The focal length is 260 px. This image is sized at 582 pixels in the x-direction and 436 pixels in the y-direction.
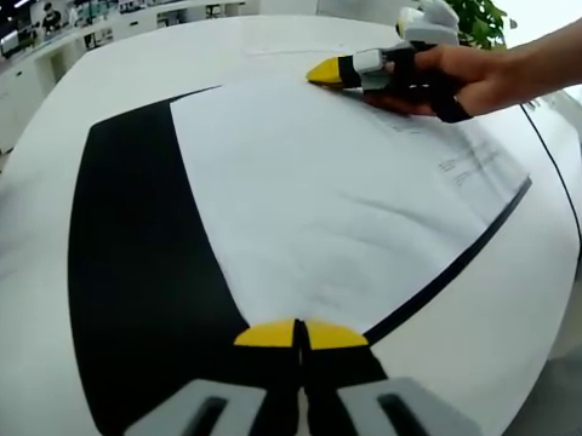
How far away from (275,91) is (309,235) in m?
0.20

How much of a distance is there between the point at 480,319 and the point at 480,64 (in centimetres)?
21.5

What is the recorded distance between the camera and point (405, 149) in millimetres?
218

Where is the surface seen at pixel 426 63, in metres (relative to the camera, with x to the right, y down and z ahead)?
(0.132, -0.149, 0.190)

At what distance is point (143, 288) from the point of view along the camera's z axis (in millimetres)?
129

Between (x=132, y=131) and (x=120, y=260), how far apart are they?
0.16 m

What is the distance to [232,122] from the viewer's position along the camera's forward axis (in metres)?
0.23

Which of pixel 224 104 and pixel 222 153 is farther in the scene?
pixel 224 104

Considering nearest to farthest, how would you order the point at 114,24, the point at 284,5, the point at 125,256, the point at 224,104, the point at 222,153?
the point at 125,256, the point at 222,153, the point at 224,104, the point at 114,24, the point at 284,5

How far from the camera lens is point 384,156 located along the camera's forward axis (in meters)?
0.21

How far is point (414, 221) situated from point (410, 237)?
0.052 ft

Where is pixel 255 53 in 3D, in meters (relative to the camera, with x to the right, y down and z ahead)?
(-0.068, -0.298, 0.394)

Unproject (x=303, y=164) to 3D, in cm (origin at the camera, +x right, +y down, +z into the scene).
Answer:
(1.0, -4.2, 19.8)

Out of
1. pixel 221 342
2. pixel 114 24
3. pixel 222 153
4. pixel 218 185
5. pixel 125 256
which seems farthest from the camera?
pixel 114 24

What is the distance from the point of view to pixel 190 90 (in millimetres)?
286

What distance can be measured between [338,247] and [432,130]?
0.20 m

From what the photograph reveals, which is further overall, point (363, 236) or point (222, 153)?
point (222, 153)

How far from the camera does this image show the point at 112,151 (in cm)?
20.2

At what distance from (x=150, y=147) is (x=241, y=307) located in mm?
173

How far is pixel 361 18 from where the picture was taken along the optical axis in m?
2.33

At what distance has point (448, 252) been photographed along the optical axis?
0.493ft

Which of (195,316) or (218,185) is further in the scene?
(218,185)

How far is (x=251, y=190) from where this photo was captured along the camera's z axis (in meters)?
0.18
